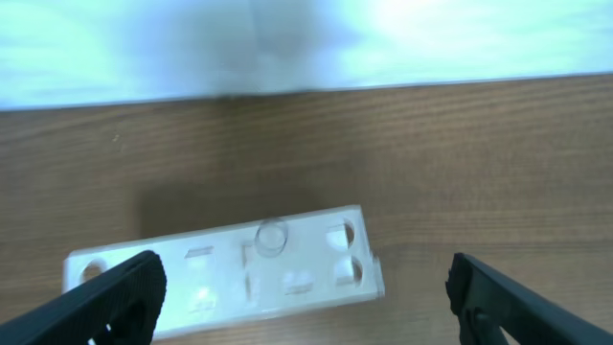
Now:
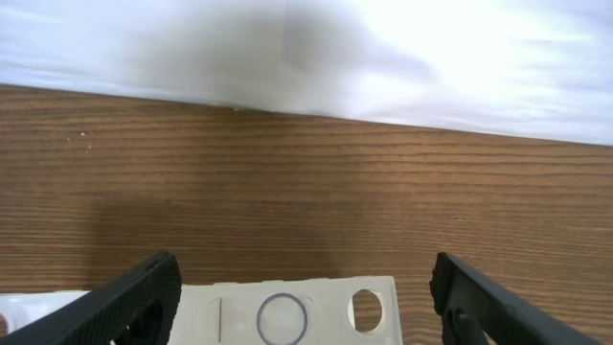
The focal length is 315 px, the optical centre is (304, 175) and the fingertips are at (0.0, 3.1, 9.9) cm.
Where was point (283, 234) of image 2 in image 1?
[287, 192]
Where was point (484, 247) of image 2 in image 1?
[459, 183]
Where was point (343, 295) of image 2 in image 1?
[323, 223]
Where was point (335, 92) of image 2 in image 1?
[314, 70]
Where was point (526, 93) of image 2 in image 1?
[491, 42]
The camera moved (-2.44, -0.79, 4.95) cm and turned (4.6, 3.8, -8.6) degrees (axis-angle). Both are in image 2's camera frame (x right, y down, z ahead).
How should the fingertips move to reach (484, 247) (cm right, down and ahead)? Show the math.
In image 1: (459, 183)
Lens distortion: small
With the camera's turn undone = (459, 183) rotated by (-4.6, -3.8, 8.6) degrees = (430, 229)
Shift in x = 430 - 484 = -54 px
Pixels from centre = 430 - 304 = 126 px
Depth = (focal length * move right - pixels from centre * move ahead) / shift = (315 * (-2.44) - 126 * 4.95) / (-54) = (-768.6 - 623.7) / (-54) = -1392.3 / (-54) = 25.8 cm
Right of the camera = (x - centre x) * depth / focal length = (484 - 304) * 25.8 / 315 = 14.7 cm
Down from the camera = (y - centre y) * depth / focal length = (247 - 175) * 25.8 / 315 = 5.9 cm
From the fingertips = (right, down, depth) - fingertips = (14.7, 5.9, 25.8) - (0.0, 3.1, 9.9) = (14.7, 2.8, 15.9) cm
If I closed now, would that point be between the fingertips? no
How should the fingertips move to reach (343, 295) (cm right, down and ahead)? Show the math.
In image 1: (323, 223)
Lens distortion: small
With the camera's turn undone = (323, 223) rotated by (-4.6, -3.8, 8.6) degrees = (293, 250)
Shift in x = 293 - 343 = -50 px
Pixels from centre = 293 - 304 = -11 px
Depth = (focal length * move right - pixels from centre * move ahead) / shift = (315 * (-2.44) - (-11) * 4.95) / (-50) = (-768.6 - (-54.45)) / (-50) = -714.15 / (-50) = 14.3 cm
Right of the camera = (x - centre x) * depth / focal length = (343 - 304) * 14.3 / 315 = 1.8 cm
Down from the camera = (y - centre y) * depth / focal length = (295 - 175) * 14.3 / 315 = 5.4 cm
From the fingertips = (right, down, depth) - fingertips = (1.8, 5.4, 14.3) - (0.0, 3.1, 9.9) = (1.8, 2.3, 4.4) cm
If I closed now, would that point be between the fingertips? no
